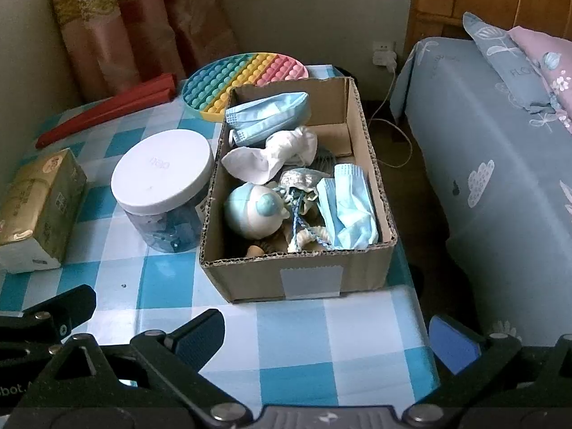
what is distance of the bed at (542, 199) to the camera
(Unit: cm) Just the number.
50.3
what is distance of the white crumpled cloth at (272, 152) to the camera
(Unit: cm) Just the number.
28.9
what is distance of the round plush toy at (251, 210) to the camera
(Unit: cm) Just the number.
25.4
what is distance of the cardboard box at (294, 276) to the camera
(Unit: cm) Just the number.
23.0
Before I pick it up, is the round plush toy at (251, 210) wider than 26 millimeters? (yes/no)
Yes
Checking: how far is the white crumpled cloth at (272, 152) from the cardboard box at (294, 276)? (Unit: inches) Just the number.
4.8
